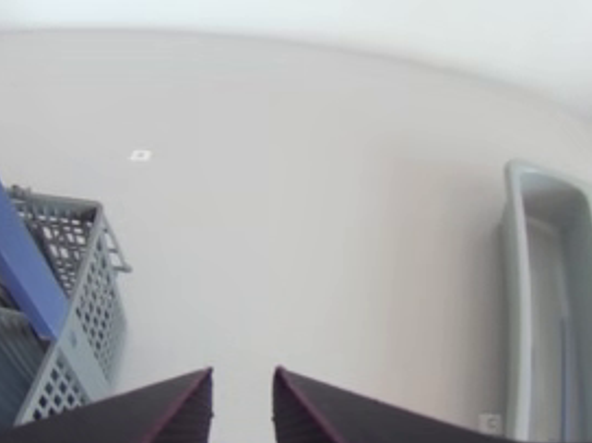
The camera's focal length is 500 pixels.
Guess how far the grey plastic organizer tray @ (x=527, y=308) is from the lens.
A) 316 mm B) 181 mm C) 962 mm D) 552 mm
A
Is it the case that the surface at (x=540, y=140) lies farther from the camera than the surface at (x=27, y=145)?
A) Yes B) No
A
Which of the surface at (x=545, y=319) and the surface at (x=5, y=79) is at the greater distance from the camera?
A) the surface at (x=5, y=79) B) the surface at (x=545, y=319)
A
What is the true 3D distance from the surface at (x=68, y=94) to the grey plastic organizer tray @ (x=527, y=308)?
A) 299 mm B) 102 mm C) 512 mm D) 174 mm
C
distance from camera to the surface at (x=368, y=175)?
A) 293 mm B) 470 mm
B
